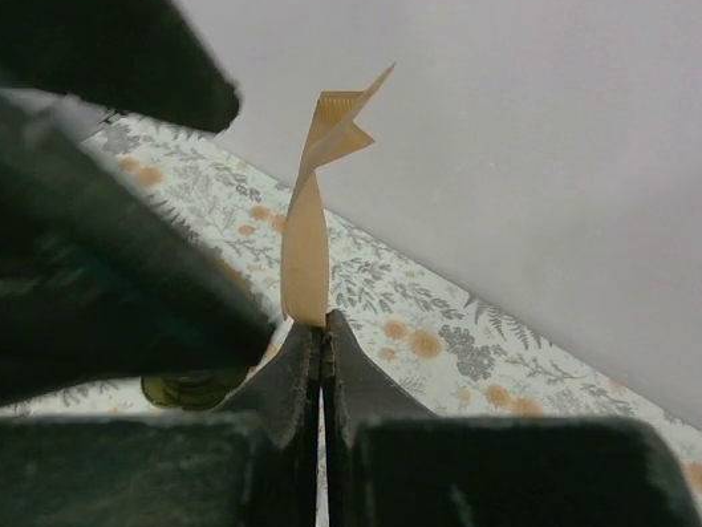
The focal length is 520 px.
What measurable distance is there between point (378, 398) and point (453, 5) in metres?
0.520

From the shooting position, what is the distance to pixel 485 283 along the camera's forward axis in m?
0.719

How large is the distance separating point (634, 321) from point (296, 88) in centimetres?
51.0

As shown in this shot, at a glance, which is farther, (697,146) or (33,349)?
(697,146)

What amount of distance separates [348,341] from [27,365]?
64 millimetres

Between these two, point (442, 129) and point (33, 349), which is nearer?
point (33, 349)

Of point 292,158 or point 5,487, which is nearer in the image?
point 5,487

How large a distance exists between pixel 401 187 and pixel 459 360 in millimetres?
235

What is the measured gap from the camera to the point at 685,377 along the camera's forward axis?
647 mm

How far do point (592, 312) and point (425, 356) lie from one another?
215 mm

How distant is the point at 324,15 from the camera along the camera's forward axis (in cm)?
58.9

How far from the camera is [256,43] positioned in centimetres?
66.2

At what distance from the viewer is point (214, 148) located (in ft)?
2.693

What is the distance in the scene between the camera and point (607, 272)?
2.009 ft

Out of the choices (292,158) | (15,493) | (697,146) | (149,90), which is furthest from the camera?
(292,158)

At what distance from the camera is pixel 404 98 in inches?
23.85

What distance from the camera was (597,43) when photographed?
0.473 metres

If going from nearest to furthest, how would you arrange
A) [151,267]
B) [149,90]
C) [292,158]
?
[151,267] < [149,90] < [292,158]

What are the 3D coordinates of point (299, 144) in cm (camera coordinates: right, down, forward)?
(-7.4, -17.0, 73.6)

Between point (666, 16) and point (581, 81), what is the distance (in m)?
0.082

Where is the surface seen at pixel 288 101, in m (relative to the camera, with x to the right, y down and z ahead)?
(-0.084, -0.218, 0.696)

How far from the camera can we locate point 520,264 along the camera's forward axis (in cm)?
66.9

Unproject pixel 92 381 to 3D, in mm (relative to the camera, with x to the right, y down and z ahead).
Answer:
(-41, 19, 80)
